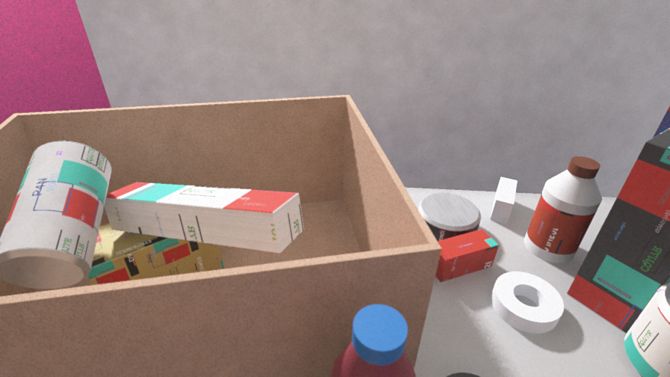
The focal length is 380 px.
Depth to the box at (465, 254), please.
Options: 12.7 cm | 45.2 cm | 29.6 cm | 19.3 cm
45.2 cm
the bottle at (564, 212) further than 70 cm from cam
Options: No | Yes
No
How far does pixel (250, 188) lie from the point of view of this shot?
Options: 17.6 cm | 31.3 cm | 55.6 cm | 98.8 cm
55.6 cm
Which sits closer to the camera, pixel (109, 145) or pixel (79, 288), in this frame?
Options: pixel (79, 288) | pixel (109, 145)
pixel (79, 288)
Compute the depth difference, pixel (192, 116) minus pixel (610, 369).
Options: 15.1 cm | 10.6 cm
10.6 cm
